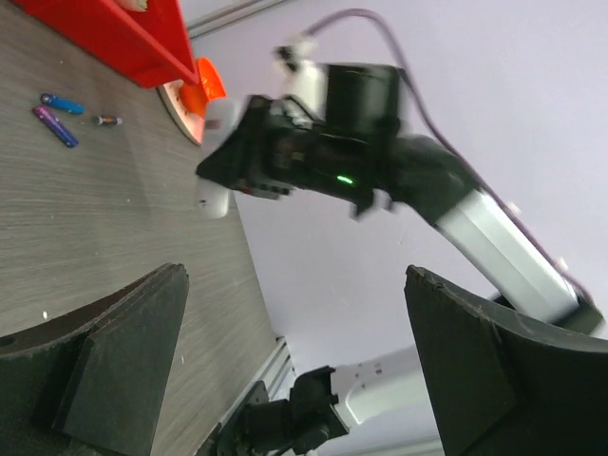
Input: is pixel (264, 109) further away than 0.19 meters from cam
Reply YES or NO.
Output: YES
